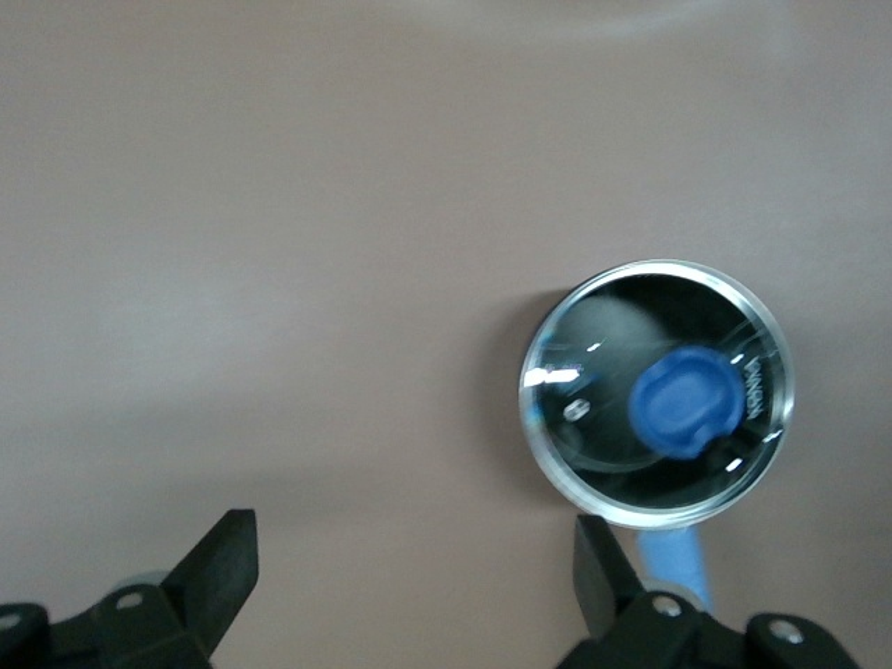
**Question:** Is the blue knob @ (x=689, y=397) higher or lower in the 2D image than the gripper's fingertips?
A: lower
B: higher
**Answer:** B

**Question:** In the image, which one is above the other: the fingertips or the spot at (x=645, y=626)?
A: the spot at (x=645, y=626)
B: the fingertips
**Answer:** B

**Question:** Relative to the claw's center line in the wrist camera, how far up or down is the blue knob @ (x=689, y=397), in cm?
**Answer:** up 1.0 cm

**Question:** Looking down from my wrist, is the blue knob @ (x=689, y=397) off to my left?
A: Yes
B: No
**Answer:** B

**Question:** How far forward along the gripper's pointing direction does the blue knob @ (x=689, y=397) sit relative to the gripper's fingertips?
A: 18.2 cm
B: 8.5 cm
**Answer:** A

